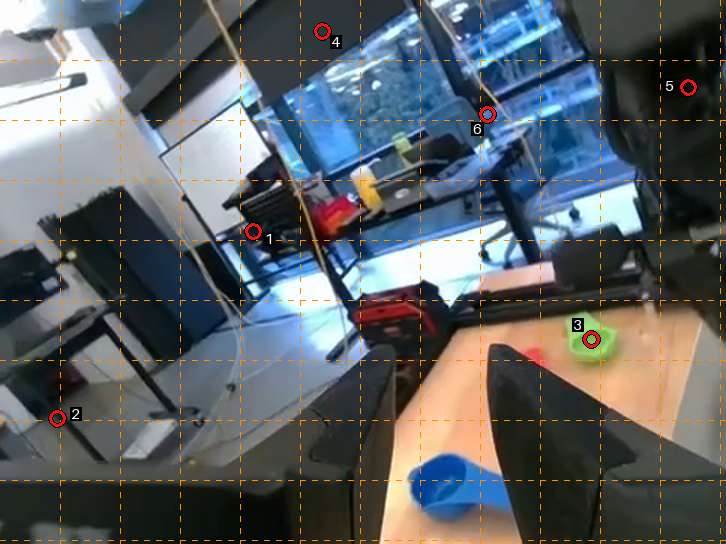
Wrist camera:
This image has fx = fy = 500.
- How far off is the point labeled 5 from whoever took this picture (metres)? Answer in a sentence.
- Its depth is about 0.24 m.
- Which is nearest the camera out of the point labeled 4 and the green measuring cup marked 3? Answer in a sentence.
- It's the green measuring cup marked 3.
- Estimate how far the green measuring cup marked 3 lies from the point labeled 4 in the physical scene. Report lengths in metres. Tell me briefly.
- Around 3.44 m, point to point.
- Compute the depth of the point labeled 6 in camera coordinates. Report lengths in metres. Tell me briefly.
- Maybe 3.32 m.
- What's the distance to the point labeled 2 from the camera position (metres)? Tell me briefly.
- Maybe 3.23 m.
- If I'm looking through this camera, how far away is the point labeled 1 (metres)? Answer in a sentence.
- It's about 2.70 m away.
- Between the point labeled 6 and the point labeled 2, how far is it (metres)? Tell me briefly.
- roughly 3.41 m
